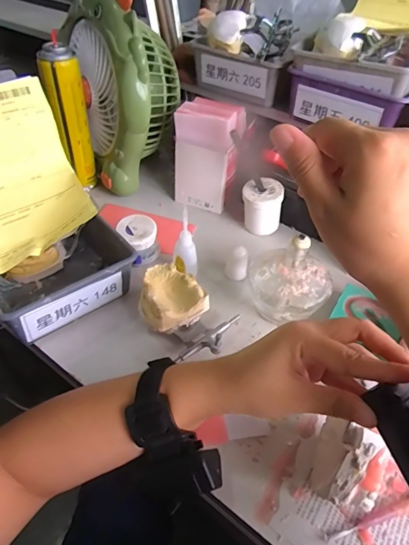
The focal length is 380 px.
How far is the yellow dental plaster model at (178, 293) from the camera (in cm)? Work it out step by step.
Edge pixels: (138, 303), (209, 303)
Physical span ≈ 7.9 cm
Span in the image = 209 - 138 = 71 px
Depth = focal length * physical span / span in the image = 380 * 7.9 / 71 = 42.3 cm
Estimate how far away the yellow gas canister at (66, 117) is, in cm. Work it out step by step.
Edge pixels: (51, 32), (90, 188)
Physical span ≈ 23.2 cm
Span in the image = sqrt((90 - 51)^2 + (188 - 32)^2) = 161 px
Depth = focal length * physical span / span in the image = 380 * 23.2 / 161 = 54.8 cm
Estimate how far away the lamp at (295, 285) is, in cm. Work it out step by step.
Edge pixels: (255, 307), (326, 268)
Physical span ≈ 9.0 cm
Span in the image = sqrt((326 - 255)^2 + (307 - 268)^2) = 81 px
Depth = focal length * physical span / span in the image = 380 * 9.0 / 81 = 42.2 cm
